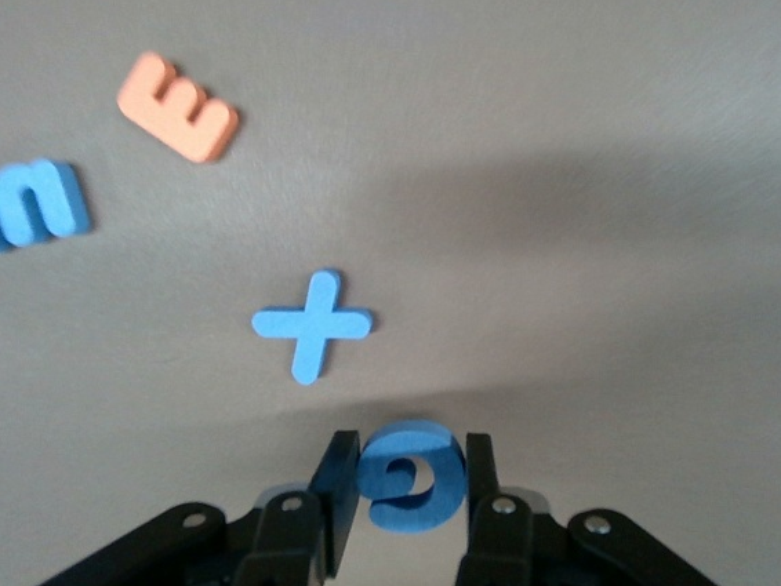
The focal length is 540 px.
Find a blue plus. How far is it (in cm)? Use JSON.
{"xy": [312, 324], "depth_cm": 17.0}
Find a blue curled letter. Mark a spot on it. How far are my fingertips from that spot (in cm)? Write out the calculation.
Where the fingertips would meet: at (410, 478), depth ≈ 16.4 cm
Blue curled letter: at (387, 469), depth ≈ 15.7 cm
Forward = object depth - fingertip depth = 15.7 - 16.4 = -0.7 cm
Right of the fingertips ≈ -0.7 cm
Down from the fingertips ≈ -0.5 cm
Total distance = sqrt(forward^2 + right^2 + down^2) = sqrt((-0.7)^2 + (-0.7)^2 + (-0.5)^2) = 1.1 cm
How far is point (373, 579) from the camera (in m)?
0.192
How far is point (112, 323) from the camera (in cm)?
17.8
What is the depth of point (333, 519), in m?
0.125
